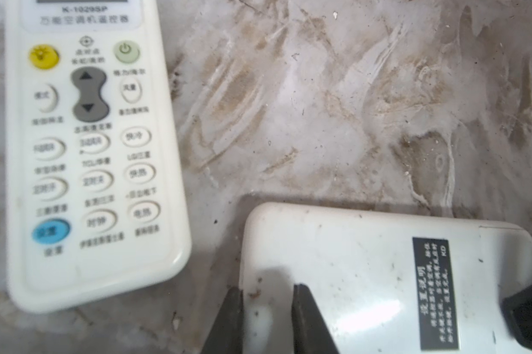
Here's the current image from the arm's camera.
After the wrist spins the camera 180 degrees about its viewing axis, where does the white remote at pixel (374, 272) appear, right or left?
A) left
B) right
A

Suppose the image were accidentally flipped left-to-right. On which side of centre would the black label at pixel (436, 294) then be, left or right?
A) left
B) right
A

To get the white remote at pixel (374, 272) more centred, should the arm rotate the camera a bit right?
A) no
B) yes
B

